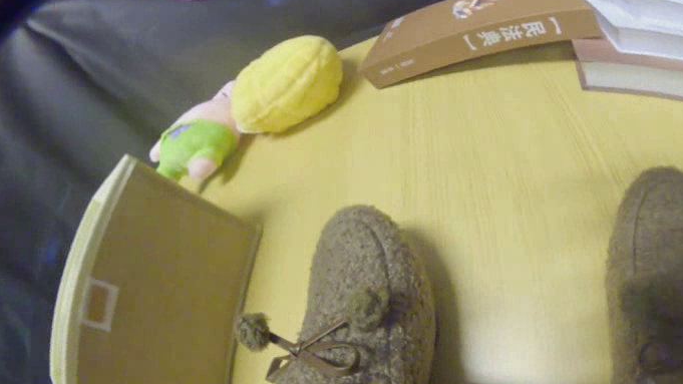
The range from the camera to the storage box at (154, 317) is 229 mm.
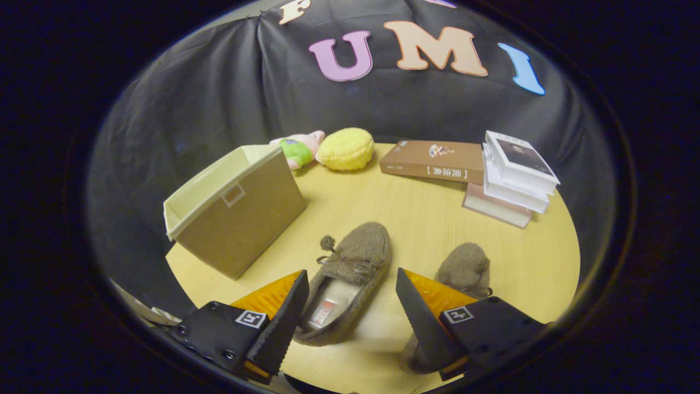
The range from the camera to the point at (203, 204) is 193 mm.
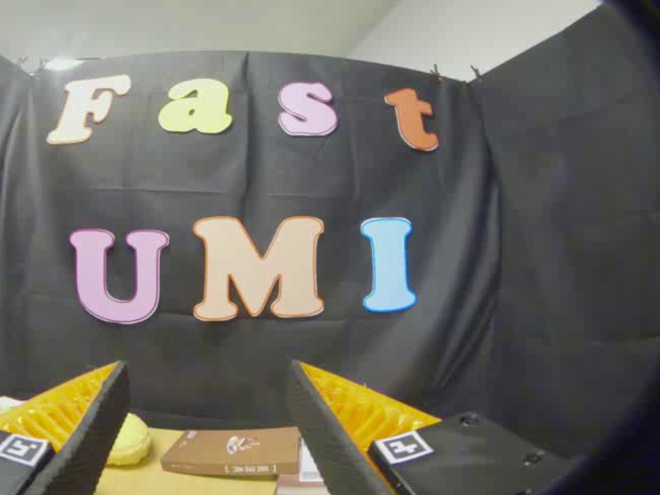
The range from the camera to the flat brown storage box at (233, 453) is 501 mm.
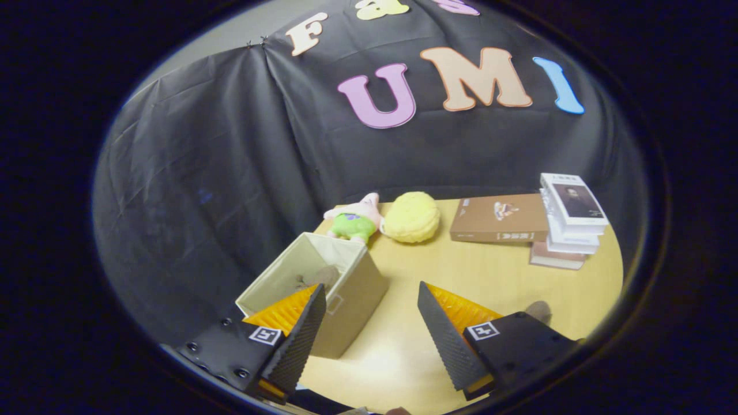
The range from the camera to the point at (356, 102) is 657 mm.
